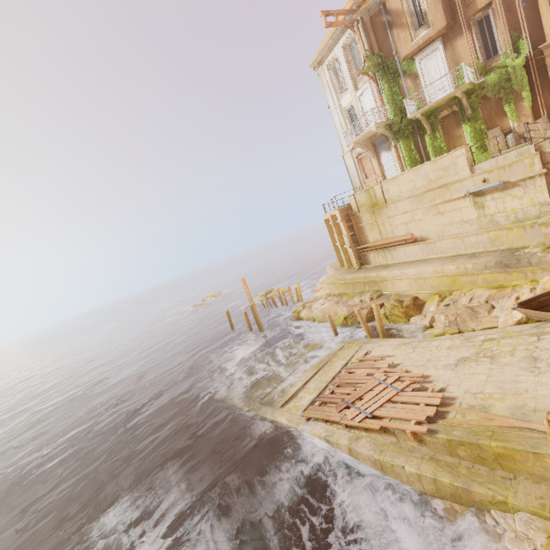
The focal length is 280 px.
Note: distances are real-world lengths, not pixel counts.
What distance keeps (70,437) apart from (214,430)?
14088 millimetres

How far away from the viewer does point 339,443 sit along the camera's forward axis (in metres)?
9.41

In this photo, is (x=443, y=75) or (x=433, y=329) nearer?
(x=433, y=329)

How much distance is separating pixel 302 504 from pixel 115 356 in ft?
145

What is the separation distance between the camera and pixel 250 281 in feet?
237

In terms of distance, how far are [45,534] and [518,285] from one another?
2389cm

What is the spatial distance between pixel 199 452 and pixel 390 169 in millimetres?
23842

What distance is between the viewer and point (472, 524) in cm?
642

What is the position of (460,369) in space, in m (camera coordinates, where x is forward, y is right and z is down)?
(9.70, 6.53, 3.32)

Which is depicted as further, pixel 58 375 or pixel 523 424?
pixel 58 375

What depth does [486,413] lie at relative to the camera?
737 cm

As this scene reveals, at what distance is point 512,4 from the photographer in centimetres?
1502

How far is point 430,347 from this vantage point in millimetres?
12039

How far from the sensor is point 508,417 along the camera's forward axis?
7055 millimetres

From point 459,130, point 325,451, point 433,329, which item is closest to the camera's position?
point 325,451

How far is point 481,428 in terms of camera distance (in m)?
7.11

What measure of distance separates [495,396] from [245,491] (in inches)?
360

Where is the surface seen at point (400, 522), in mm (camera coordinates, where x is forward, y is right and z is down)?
(7449, 3387, 6693)

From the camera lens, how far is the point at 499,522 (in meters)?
6.05

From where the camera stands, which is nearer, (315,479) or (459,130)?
(315,479)

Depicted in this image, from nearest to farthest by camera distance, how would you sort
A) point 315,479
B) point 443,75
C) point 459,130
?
point 315,479 → point 443,75 → point 459,130

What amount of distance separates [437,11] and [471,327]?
62.1ft

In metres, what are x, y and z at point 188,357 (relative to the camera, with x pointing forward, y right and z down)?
(29.16, -9.16, 8.79)
